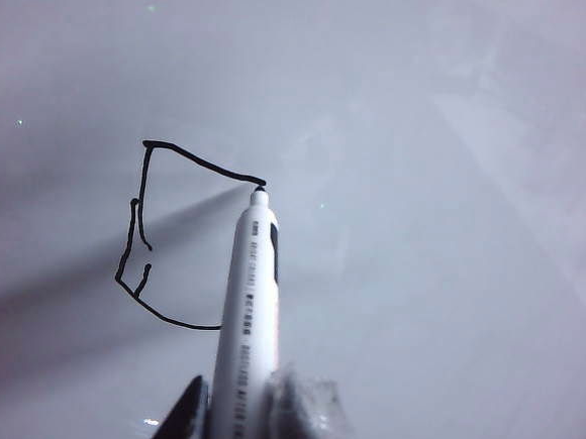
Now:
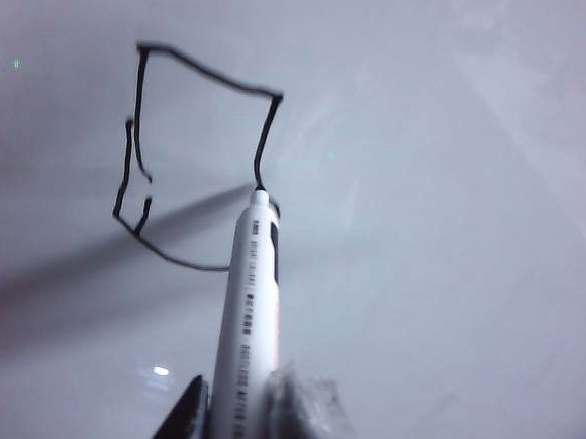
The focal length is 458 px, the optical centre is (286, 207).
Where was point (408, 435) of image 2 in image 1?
out of view
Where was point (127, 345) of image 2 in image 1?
[123, 398]
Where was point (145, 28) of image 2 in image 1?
[152, 126]
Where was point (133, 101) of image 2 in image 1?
[138, 184]
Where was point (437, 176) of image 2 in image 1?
[402, 249]
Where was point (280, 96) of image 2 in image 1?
[265, 181]
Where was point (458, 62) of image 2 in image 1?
[413, 157]
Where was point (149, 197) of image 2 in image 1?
[148, 262]
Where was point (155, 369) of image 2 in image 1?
[145, 420]
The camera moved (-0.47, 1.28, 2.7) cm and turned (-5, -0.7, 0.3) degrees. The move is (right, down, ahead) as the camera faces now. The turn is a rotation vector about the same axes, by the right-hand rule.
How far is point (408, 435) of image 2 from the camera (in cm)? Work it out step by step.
Same point in image 1: out of view, so can't triangulate
Depth by eye ≈ 27.3 cm
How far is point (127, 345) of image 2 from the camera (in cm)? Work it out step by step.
Same point in image 1: (123, 398)
Lens distortion: small
Corrected for the turn = (123, 398) rotated by (5, 0.7, -0.3) degrees = (135, 353)
Disparity in x = 135 − 127 = 8 px, too small to triangulate
Depth by eye ≈ 25.9 cm
